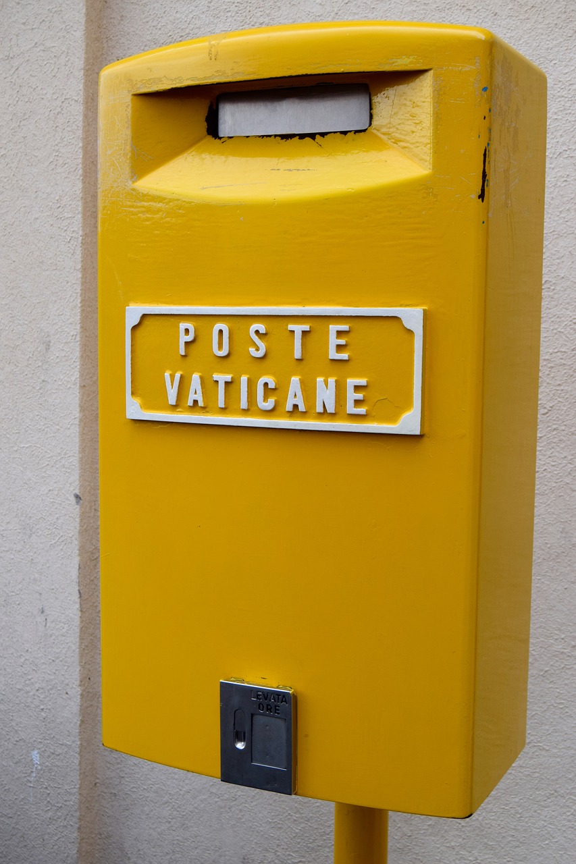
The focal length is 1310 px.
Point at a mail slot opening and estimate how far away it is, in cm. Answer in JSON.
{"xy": [294, 111], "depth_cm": 124.0}
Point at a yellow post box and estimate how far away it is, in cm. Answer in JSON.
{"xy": [323, 410], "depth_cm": 121.8}
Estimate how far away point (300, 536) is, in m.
1.240
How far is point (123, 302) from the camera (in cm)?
131.5
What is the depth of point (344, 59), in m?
1.184
